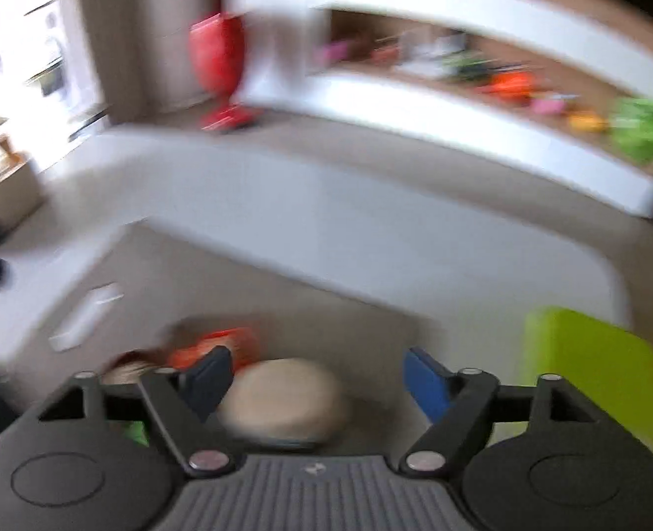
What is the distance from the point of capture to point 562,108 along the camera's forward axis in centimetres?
140.8

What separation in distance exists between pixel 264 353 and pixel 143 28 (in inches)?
80.78

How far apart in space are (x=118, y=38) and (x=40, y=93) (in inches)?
29.93

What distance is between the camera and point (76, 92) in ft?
4.98

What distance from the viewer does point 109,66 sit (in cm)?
148.6

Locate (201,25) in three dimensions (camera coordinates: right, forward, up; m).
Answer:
(-0.551, 1.341, 1.075)

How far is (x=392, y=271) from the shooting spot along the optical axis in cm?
48.1

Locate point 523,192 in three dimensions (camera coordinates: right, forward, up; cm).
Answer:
(84.2, 141.8, 31.3)

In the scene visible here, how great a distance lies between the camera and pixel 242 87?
62.65 inches

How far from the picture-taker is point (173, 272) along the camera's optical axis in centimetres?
46.5

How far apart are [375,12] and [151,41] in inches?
48.55

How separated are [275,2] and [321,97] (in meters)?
0.56

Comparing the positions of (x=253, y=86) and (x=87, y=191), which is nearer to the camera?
(x=87, y=191)

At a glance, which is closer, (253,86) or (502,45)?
(502,45)

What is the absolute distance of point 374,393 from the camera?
0.36 m

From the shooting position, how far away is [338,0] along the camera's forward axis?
53.94 inches

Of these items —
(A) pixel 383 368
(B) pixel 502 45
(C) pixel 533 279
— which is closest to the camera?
(A) pixel 383 368

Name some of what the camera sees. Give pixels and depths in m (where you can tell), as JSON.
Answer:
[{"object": "beige lid", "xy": [286, 403]}, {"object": "small white block", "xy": [85, 316], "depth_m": 0.405}]
